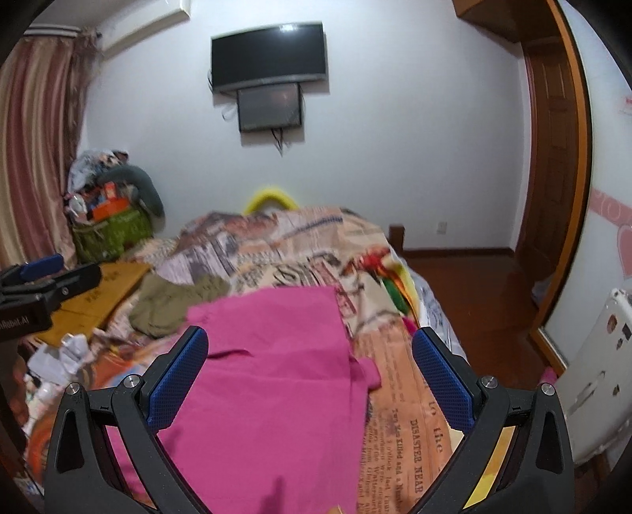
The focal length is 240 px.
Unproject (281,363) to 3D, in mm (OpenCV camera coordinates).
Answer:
(-39, 144, 328)

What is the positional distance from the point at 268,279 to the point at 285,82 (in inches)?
52.26

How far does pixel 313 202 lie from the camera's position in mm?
1629

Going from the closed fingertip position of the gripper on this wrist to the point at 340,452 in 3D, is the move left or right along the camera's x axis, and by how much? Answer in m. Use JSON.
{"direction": "right", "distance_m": 0.035}

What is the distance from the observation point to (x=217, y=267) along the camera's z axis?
29.66 inches

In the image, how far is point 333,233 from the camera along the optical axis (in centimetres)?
73.8

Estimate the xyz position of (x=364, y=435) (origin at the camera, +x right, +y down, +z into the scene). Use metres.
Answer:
(0.073, 0.224, 0.253)

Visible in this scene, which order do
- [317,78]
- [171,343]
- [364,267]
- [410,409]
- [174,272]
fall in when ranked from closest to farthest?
1. [410,409]
2. [171,343]
3. [364,267]
4. [174,272]
5. [317,78]

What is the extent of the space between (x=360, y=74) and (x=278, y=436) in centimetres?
176.0

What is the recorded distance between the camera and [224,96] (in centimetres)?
128.5

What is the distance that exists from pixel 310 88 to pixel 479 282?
177.8 cm

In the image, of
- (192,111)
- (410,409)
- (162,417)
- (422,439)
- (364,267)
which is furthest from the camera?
(192,111)

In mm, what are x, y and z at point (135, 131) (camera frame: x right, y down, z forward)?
(-1352, -1028, 1338)

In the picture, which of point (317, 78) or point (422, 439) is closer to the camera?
point (422, 439)

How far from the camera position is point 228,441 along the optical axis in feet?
0.671

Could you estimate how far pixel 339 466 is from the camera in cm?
19.6

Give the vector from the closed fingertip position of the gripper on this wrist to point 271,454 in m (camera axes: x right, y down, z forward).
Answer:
(-0.041, 0.169, 0.071)

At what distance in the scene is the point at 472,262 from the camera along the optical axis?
172.3cm

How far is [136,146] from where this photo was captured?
1.395 m

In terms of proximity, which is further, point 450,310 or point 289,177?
point 289,177

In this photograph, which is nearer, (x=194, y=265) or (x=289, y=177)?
(x=194, y=265)

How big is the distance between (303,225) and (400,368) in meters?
0.577

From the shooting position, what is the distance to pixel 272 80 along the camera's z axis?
118.4cm

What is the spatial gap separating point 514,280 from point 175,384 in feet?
7.106

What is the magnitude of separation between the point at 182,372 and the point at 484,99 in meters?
2.201

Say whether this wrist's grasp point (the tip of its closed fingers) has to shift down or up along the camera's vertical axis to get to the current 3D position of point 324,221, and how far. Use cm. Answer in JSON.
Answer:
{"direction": "up", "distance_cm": 17.2}

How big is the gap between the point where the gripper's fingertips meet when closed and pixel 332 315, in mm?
352
